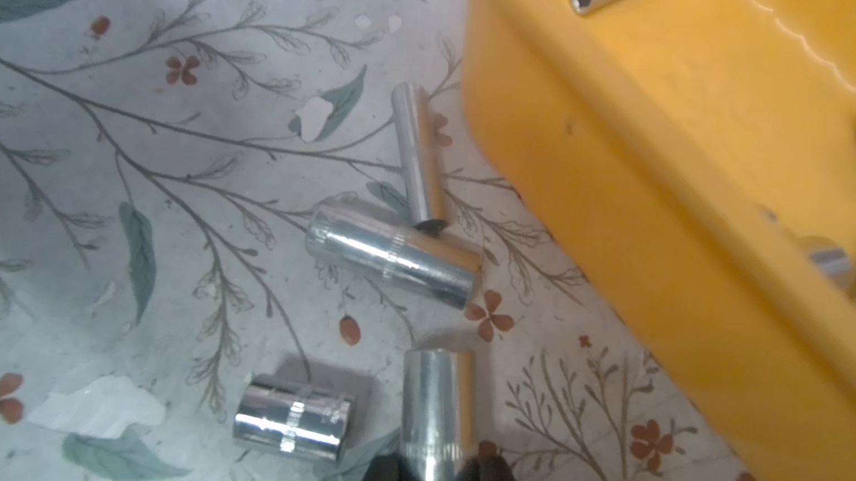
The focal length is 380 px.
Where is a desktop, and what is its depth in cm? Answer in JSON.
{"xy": [80, 285], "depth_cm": 10.9}
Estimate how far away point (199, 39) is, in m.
0.14
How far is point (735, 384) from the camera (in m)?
0.09
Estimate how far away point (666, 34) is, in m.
0.15
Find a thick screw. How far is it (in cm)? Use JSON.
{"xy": [392, 254], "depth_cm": 10.4}
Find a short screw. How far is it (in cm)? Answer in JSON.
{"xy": [292, 422], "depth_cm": 9.0}
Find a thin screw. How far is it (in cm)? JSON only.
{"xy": [417, 157], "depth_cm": 12.0}
